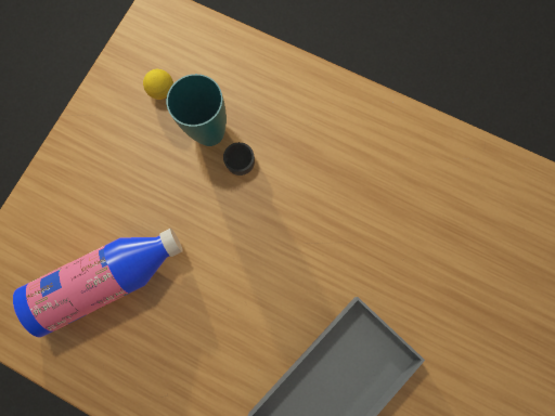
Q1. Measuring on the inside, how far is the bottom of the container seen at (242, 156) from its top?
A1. About 0.6in

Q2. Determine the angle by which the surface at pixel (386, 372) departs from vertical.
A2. About 90 degrees

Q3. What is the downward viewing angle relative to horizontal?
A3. About 78 degrees

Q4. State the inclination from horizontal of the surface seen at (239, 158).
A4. About 0 degrees

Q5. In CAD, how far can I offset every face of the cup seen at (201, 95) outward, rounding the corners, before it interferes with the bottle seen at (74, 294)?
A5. About 4.2in

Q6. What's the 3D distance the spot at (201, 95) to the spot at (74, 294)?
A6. About 10.2in

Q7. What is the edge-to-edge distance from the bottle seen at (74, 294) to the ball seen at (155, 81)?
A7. About 6.6in

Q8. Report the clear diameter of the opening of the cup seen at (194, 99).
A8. About 2.2in

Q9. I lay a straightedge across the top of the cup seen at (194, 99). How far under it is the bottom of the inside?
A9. About 3.7in

